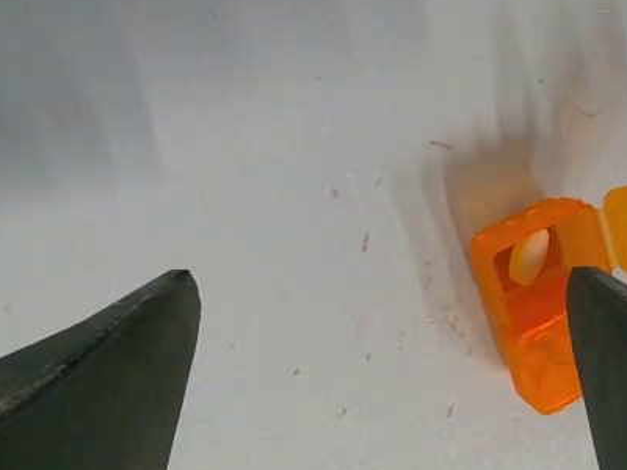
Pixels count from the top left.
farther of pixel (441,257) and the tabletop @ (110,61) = pixel (441,257)
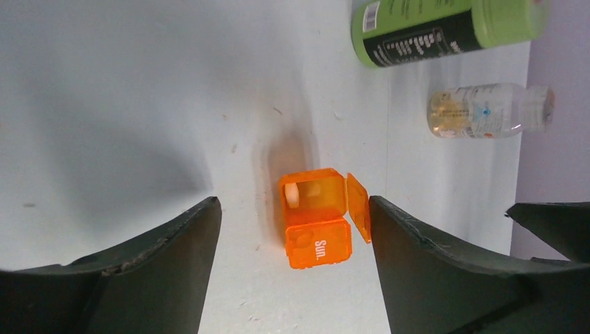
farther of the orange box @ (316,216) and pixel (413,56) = pixel (413,56)
